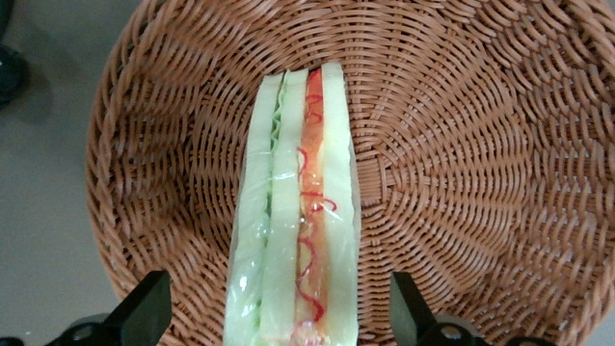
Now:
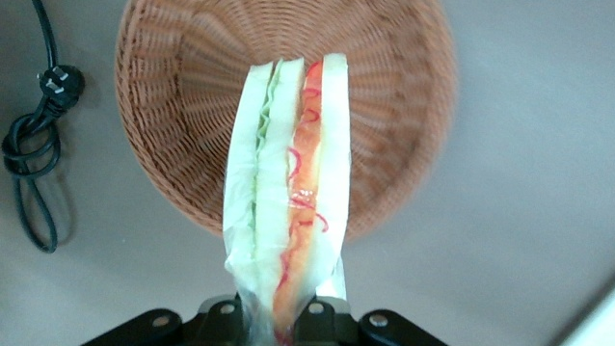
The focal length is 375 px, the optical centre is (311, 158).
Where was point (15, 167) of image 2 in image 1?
out of view
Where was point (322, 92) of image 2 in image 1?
moved
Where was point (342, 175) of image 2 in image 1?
moved
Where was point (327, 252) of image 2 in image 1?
moved
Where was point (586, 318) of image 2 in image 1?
out of view
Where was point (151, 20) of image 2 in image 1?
[186, 27]
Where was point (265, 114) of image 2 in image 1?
moved
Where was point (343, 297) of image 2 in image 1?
moved
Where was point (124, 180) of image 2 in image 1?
[56, 244]
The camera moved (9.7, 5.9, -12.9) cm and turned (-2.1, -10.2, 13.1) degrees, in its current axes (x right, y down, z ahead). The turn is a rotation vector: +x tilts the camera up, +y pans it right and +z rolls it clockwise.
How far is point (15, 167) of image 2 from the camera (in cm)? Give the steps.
In image 1: out of view, so can't triangulate
Estimated depth ≈ 41.7 cm
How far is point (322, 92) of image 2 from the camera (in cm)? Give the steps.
In image 1: it moved, so can't triangulate
Estimated depth ≈ 15.7 cm
